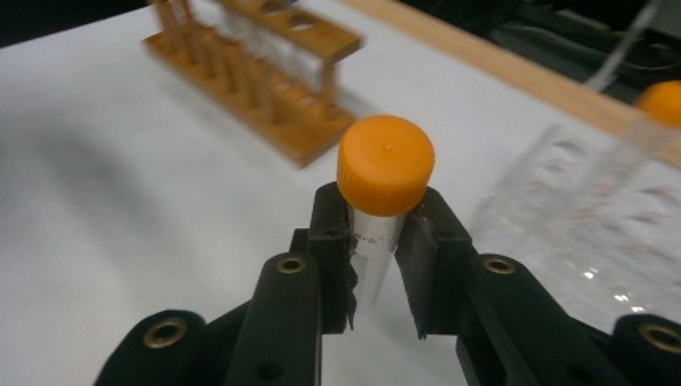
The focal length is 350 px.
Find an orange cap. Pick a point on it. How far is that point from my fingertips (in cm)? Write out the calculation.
Where the fingertips would meet: at (367, 212), depth: about 11.2 cm
Orange cap: at (386, 155), depth: about 7.4 cm
Forward = object depth - fingertip depth = 7.4 - 11.2 = -3.8 cm
Right of the fingertips: about 0.1 cm
Down from the fingertips: about -1.4 cm
Total distance = sqrt(forward^2 + right^2 + down^2) = sqrt((-3.8)^2 + 0.1^2 + (-1.4)^2) = 4.1 cm
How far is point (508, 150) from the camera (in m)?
0.298
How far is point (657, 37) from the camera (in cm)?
155.0
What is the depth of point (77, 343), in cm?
19.1
